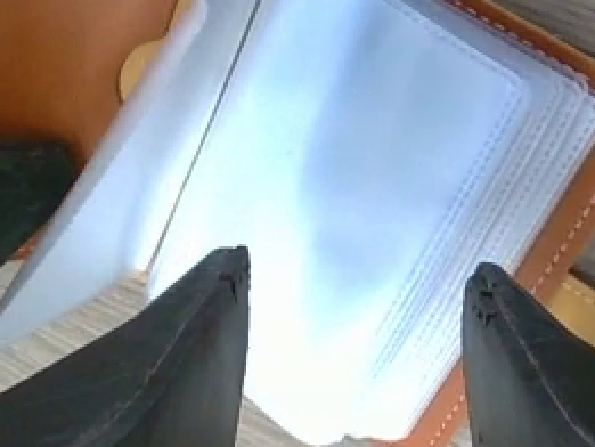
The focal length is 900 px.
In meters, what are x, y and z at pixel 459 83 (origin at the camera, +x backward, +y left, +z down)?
(-0.158, -0.029, -0.025)

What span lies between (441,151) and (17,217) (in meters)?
0.094

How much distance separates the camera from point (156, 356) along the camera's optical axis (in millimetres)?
101

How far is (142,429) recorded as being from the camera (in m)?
0.083

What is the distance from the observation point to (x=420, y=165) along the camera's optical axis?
16.6cm

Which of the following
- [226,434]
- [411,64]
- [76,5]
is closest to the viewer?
[226,434]

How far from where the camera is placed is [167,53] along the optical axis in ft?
0.606

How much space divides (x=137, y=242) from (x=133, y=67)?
0.041 meters

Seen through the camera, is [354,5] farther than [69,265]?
No

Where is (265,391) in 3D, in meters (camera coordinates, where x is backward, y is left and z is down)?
(-0.197, 0.007, 0.036)

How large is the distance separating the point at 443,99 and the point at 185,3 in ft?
0.199

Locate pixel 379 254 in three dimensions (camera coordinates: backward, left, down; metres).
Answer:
(-0.175, -0.016, 0.006)

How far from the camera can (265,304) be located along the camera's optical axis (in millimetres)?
191

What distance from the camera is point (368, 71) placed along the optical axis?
16.6 cm

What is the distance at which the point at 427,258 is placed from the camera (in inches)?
6.73

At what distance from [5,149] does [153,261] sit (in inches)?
1.69

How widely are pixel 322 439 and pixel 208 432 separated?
84mm

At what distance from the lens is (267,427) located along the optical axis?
0.234 m

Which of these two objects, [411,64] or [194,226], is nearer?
[411,64]

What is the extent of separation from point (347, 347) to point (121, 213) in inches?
2.30

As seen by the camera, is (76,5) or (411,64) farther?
(76,5)

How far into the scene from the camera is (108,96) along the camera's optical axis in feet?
0.650

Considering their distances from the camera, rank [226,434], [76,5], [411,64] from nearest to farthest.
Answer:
1. [226,434]
2. [411,64]
3. [76,5]
